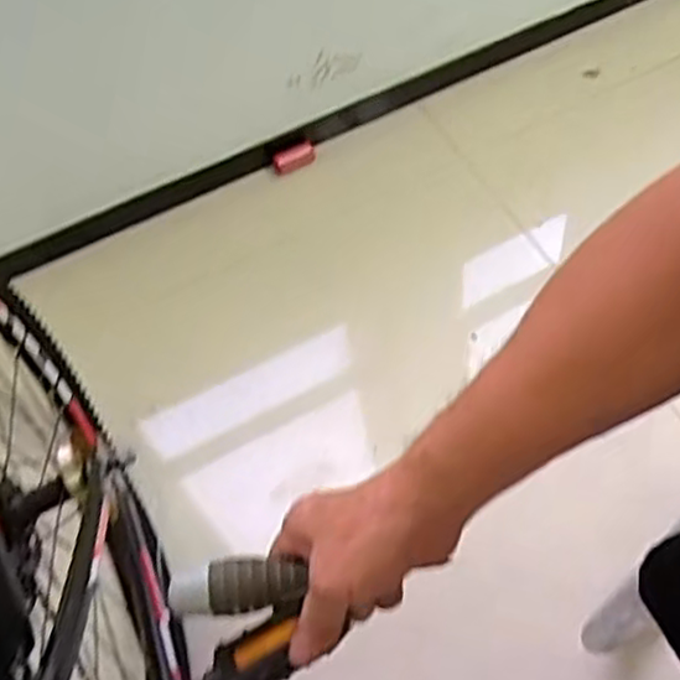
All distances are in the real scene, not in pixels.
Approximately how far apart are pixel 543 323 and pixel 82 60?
0.849 m

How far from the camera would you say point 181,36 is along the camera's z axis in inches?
42.31

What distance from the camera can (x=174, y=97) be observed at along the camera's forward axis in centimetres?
114.9

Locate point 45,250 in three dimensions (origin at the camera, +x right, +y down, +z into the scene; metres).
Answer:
(-0.404, -0.125, 1.150)

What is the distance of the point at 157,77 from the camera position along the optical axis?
1.125 meters

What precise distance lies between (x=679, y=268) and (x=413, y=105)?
3.040ft

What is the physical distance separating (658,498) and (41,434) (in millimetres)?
652

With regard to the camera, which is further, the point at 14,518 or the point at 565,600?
the point at 565,600

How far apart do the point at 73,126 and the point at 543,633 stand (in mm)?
872

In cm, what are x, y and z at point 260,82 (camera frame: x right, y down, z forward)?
(-11.0, -35.9, 113.2)

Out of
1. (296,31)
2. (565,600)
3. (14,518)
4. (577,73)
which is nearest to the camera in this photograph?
(14,518)

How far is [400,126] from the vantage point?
123.6cm

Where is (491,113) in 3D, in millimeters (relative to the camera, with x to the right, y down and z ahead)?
(233, -350, 1245)

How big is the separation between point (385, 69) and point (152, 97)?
13.98 inches

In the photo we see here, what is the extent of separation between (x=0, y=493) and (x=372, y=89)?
767 millimetres

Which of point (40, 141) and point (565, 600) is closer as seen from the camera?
point (565, 600)

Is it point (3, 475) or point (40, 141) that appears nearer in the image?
point (3, 475)

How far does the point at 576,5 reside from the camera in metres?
1.243

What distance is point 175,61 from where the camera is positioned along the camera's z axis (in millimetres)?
1108

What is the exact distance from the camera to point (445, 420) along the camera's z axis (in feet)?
1.504

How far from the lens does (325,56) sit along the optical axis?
3.745 feet

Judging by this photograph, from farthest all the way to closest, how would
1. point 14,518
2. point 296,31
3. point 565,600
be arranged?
point 296,31 > point 565,600 > point 14,518

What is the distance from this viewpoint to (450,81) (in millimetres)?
1241
